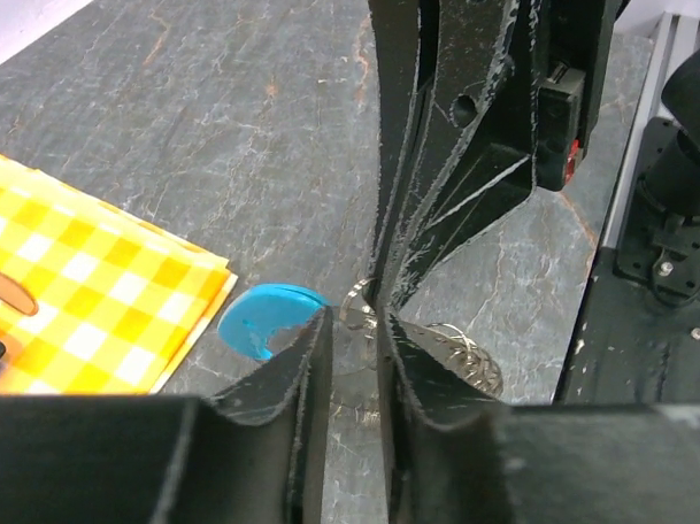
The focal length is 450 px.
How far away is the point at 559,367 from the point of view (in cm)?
32.4

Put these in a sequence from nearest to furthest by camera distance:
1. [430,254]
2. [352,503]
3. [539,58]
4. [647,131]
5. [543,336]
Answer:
[539,58]
[430,254]
[352,503]
[543,336]
[647,131]

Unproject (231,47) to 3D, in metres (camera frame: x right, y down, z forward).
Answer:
(-0.144, -0.261, 0.548)

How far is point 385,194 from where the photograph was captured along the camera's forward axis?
158mm

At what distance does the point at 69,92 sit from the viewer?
1.701ft

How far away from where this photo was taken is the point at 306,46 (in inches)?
21.35

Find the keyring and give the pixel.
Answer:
(468, 354)

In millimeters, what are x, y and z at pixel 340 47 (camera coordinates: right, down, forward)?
(-11, -257, 538)

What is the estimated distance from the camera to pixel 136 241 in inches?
15.55

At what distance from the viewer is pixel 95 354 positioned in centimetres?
34.2

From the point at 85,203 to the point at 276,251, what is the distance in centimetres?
19.0

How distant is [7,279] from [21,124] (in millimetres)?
210

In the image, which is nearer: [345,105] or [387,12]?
[387,12]

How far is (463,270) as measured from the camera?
37.0cm

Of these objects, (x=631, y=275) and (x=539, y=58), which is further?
(x=631, y=275)

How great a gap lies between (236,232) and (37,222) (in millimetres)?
183

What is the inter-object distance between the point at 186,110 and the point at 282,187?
0.161 metres

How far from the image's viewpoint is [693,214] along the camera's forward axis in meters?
0.360

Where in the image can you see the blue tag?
(267,317)
